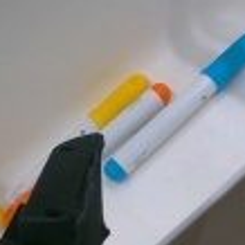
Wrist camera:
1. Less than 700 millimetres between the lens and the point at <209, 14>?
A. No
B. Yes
B
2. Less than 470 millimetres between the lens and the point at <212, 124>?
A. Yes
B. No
A
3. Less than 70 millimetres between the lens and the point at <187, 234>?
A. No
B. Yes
A
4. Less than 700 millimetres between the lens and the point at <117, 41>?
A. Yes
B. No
A
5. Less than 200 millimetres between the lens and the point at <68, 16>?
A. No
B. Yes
A
